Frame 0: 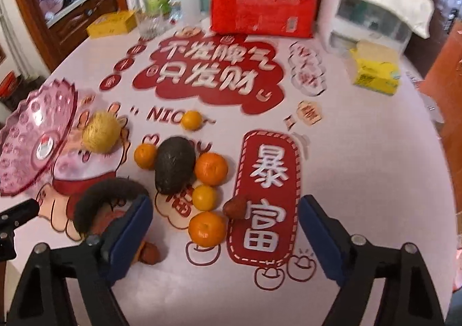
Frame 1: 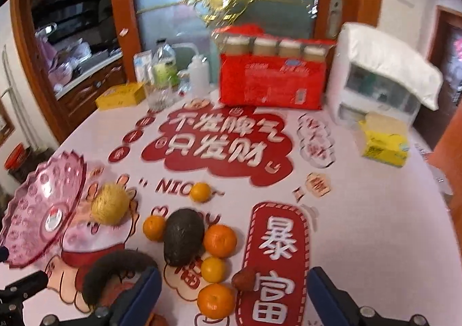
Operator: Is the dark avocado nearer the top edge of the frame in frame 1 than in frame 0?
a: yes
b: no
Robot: b: no
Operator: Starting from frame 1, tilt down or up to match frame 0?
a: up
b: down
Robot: b: down
